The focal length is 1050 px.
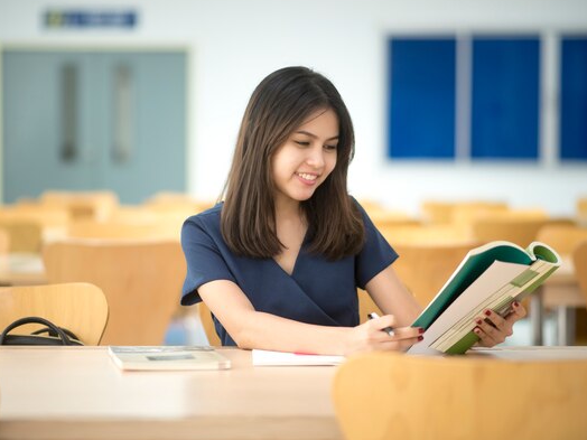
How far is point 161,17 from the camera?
11015 mm

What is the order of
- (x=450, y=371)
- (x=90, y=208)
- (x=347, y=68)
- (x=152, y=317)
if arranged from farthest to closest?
(x=347, y=68), (x=90, y=208), (x=152, y=317), (x=450, y=371)

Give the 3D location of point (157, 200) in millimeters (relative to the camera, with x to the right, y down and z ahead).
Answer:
(-1194, -167, 9181)

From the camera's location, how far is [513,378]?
131 cm

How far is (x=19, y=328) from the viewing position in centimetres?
243

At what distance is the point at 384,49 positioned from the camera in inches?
437

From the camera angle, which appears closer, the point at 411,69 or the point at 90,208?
the point at 90,208

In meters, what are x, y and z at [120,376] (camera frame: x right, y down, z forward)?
(-0.30, 0.27, 1.80)

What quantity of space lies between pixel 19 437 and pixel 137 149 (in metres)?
9.95

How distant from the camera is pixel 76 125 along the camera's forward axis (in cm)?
1134

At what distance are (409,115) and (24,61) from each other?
4.17 metres

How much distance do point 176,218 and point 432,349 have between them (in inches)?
165

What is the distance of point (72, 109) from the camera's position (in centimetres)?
1132

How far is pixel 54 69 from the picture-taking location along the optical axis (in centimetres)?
1119

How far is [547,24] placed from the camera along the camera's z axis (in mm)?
11102

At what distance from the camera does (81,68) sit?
11203mm

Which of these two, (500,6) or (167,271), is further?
(500,6)

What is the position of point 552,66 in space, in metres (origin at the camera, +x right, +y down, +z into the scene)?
(2.74, -1.62, 11.13)

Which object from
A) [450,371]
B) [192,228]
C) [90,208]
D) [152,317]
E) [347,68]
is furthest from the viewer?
[347,68]

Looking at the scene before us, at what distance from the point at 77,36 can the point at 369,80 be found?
313 centimetres

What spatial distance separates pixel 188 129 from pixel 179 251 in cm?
745

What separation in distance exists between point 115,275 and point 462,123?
25.6 feet
